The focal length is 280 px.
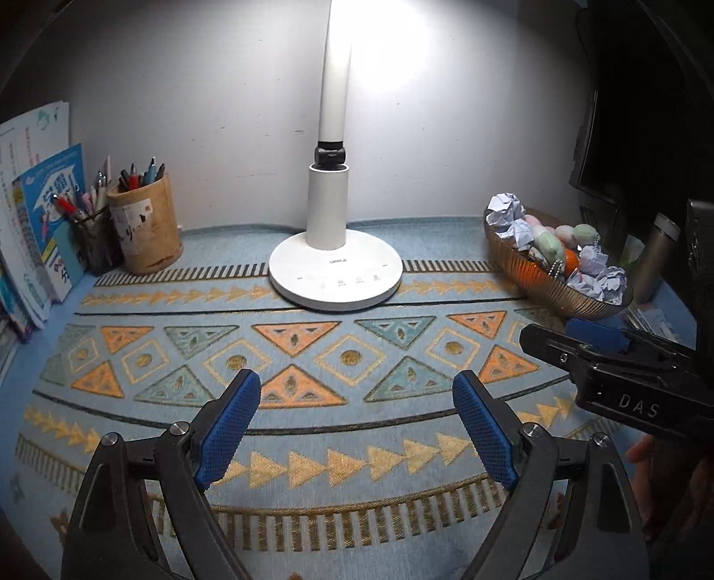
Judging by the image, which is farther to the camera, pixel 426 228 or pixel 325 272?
pixel 426 228

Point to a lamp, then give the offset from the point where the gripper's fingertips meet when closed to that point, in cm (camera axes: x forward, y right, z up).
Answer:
(335, 272), offset (16.8, -2.0, 6.2)

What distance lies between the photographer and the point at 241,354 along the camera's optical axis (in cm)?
22.3

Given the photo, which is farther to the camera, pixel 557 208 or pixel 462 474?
pixel 557 208

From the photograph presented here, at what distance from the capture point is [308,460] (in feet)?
0.524

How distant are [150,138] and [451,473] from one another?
1.679 feet

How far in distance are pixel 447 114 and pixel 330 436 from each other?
40.8 centimetres

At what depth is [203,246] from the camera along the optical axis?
35.4 cm

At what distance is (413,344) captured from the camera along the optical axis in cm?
24.9

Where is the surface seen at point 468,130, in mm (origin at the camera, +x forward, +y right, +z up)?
(324, 168, 247)

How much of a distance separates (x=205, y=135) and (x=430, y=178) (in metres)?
0.328

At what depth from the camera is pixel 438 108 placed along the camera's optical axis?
0.301 metres

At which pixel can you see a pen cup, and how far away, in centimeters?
(145,222), 25.8 centimeters

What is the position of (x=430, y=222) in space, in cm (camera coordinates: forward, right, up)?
(41.7, 12.2, 12.1)

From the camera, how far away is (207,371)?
205 mm

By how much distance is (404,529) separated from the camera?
0.124 m

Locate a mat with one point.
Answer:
(312, 393)

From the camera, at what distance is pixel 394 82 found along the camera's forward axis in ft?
0.902

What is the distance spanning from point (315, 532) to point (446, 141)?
455 millimetres

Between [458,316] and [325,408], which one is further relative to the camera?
[458,316]
